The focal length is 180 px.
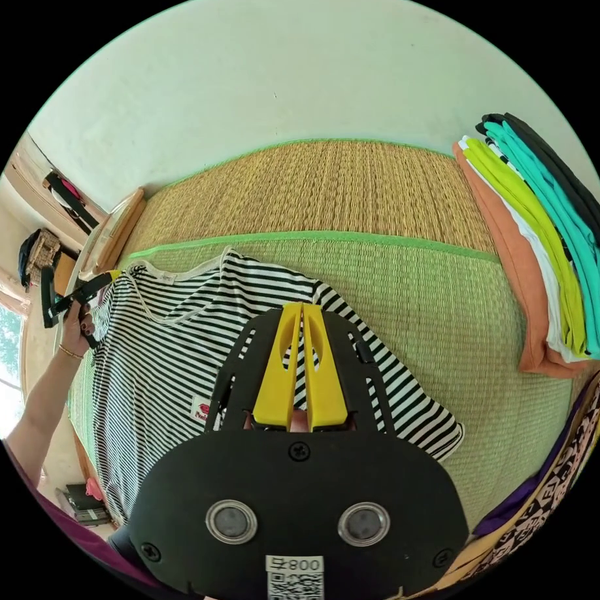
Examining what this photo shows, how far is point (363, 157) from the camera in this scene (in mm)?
260

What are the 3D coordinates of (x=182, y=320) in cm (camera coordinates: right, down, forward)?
(-16.4, 2.7, 22.4)

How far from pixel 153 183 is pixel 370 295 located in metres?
0.732

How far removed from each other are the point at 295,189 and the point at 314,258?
0.137 meters

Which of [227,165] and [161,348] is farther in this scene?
[227,165]

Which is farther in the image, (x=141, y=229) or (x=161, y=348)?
(x=141, y=229)

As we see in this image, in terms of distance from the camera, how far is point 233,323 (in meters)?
0.203

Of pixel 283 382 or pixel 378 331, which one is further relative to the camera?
pixel 378 331

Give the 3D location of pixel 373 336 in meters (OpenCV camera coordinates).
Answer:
(0.070, 0.034, 0.165)

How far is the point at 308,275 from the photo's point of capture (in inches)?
8.27

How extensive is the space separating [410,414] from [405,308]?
10.3 centimetres

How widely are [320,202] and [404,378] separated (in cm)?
24.2

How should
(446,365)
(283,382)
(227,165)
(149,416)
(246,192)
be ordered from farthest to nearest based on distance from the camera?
(227,165)
(246,192)
(149,416)
(446,365)
(283,382)

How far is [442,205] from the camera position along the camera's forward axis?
198 millimetres

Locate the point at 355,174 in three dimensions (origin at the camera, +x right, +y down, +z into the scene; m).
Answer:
(0.089, -0.200, 0.247)

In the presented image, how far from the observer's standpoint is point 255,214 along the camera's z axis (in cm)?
26.7

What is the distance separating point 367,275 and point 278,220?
0.148 meters

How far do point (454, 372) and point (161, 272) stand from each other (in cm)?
45.5

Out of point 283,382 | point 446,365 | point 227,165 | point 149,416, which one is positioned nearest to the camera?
point 283,382

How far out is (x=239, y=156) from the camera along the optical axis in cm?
35.7

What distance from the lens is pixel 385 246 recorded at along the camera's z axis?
198 millimetres

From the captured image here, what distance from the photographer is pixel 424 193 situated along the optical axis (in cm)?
21.1

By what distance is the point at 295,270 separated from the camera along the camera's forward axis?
0.672ft
